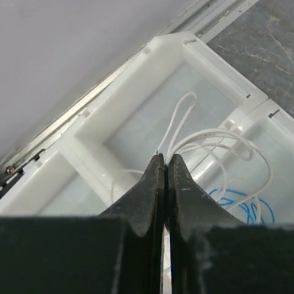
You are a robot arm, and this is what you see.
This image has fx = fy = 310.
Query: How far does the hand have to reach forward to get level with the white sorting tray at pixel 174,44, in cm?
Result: ~20.0 centimeters
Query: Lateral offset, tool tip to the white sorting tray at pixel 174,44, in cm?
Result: Right by 0.6 centimeters
